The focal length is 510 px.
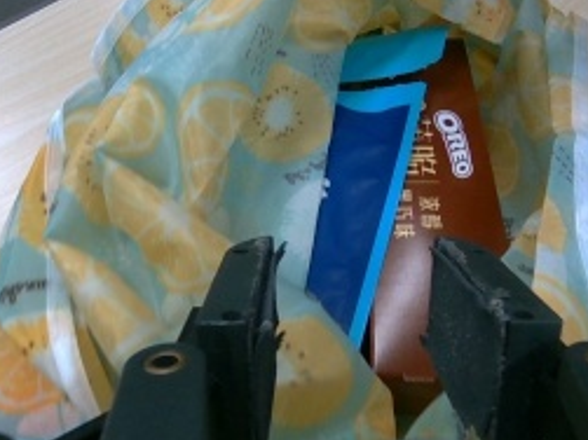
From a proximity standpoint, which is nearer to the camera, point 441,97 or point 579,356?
point 579,356

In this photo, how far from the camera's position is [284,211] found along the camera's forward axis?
0.681 feet

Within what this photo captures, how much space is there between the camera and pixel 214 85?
196 mm

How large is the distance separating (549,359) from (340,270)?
12.1cm

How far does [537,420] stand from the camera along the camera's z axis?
0.072 m

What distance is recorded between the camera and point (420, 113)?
23.1cm

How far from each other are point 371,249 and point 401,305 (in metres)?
0.026

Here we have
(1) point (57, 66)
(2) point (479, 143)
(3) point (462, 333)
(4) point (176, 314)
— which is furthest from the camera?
(1) point (57, 66)

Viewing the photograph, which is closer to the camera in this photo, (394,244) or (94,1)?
(394,244)

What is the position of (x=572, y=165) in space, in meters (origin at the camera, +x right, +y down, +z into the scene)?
(0.100, -0.020, 0.179)

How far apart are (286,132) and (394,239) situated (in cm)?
6.6

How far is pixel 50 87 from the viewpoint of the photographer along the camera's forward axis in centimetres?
35.2

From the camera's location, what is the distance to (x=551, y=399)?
69mm

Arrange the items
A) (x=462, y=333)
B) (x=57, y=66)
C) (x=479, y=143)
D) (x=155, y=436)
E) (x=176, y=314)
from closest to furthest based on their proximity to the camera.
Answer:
(x=155, y=436) < (x=462, y=333) < (x=176, y=314) < (x=479, y=143) < (x=57, y=66)

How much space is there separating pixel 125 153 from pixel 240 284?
0.368 feet

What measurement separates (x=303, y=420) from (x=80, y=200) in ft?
0.332

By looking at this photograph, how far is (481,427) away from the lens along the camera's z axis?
7.7 cm

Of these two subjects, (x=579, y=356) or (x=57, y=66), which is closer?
(x=579, y=356)

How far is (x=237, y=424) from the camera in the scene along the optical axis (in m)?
0.075

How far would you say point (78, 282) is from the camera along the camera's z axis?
0.158 meters

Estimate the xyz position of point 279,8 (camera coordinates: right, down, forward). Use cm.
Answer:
(-0.5, -8.7, 21.4)

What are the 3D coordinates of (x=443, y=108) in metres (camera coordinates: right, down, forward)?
(0.069, -0.051, 0.232)

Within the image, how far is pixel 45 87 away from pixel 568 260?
1.104ft
